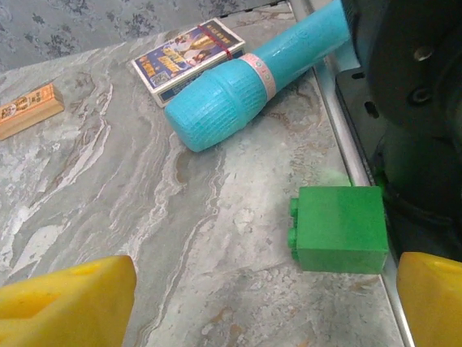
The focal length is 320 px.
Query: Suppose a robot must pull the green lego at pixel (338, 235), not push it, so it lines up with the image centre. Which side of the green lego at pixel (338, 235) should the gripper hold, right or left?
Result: left
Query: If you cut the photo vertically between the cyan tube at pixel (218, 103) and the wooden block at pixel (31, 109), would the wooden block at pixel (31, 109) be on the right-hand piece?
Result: no
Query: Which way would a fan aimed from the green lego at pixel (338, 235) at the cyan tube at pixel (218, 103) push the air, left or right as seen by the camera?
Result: left
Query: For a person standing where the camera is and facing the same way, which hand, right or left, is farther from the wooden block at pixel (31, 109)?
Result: right
